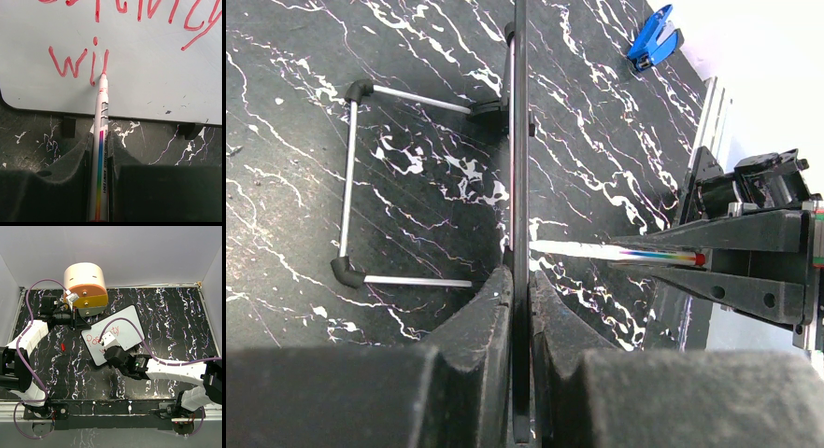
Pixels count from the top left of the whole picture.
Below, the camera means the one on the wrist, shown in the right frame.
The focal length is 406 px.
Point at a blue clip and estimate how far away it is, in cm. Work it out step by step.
Position in the image: (654, 35)
Opposite edges: (643, 24), (668, 55)
Apparent size = sqrt((668 - 643)**2 + (55 - 24)**2) = 40 px
Real size ~ 5.9 cm
Depth = focal length * real size / apparent size = 406 * 5.9 / 40 = 59.9 cm
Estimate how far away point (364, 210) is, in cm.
29.4
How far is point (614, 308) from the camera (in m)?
0.441
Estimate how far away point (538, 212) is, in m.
0.401
